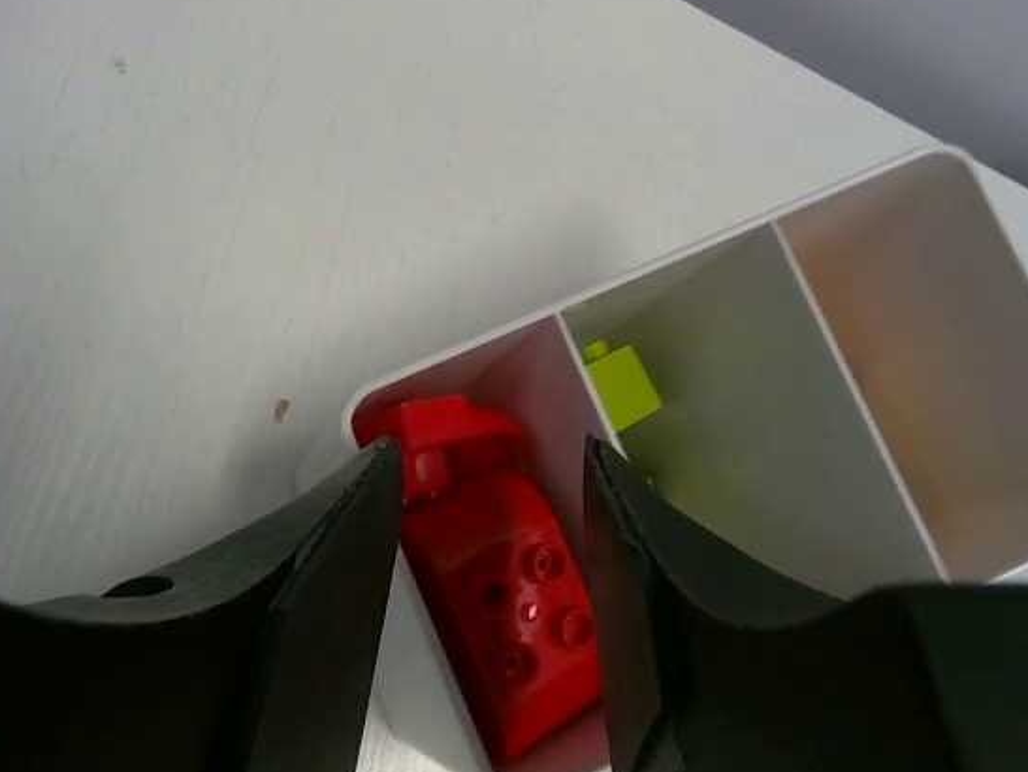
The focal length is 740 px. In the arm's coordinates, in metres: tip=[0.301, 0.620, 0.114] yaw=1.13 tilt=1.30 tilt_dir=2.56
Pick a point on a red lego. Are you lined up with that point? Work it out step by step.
Red lego: pixel (490, 560)
Spot straight below the gripper: (438, 484)
Offset right in the image ~ 0.011 m
Offset up in the image ~ -0.017 m
Image right, in the arm's axes = (cos(yaw), sin(yaw)) = (cos(1.13), sin(1.13)) = (0.427, 0.904)
Image up, in the arm's axes = (-sin(yaw), cos(yaw)) = (-0.904, 0.427)
Move = offset right * image right + offset up * image up = 0.011 * (0.427, 0.904) + (-0.017) * (-0.904, 0.427) = (0.020, 0.003) m
Goal = tip + move = (0.301, 0.620) + (0.020, 0.003) = (0.321, 0.623) m
Distance to move = sqrt(0.020**2 + 0.003**2) = 0.02022 m
Lined up (within 0.02 m)? 0.02022 >= 0.02, so no
